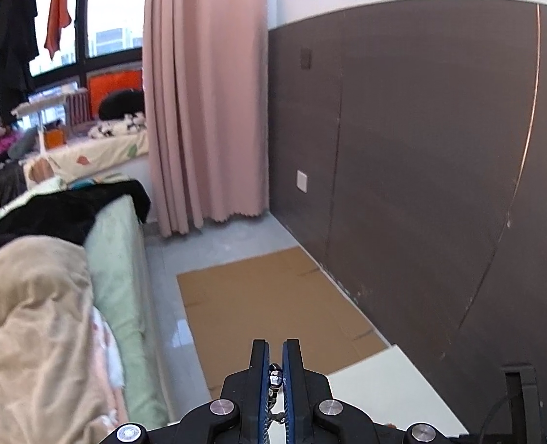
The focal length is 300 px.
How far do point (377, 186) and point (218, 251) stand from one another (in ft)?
3.114

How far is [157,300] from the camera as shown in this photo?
126.7 centimetres

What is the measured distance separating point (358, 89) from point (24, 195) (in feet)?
4.884

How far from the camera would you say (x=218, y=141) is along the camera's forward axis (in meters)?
1.598

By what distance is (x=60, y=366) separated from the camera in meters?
0.389

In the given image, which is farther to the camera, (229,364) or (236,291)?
(236,291)

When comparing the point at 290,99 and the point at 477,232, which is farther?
the point at 290,99

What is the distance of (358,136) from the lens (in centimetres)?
105.7

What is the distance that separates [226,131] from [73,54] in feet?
5.481

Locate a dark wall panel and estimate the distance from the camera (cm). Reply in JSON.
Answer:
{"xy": [467, 175], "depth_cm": 66.2}

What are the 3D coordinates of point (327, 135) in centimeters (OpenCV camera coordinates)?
(22.8, -37.4, 124.3)

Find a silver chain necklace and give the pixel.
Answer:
[275,378]

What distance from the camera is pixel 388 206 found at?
97.7 centimetres

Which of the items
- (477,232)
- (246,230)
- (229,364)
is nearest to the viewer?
(477,232)

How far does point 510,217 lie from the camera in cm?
55.3

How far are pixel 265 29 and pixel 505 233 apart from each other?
1.519 meters

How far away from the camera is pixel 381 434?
0.063m

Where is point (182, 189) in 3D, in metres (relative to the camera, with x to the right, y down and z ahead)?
(-0.496, -0.188, 1.599)

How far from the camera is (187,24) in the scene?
124.9 centimetres
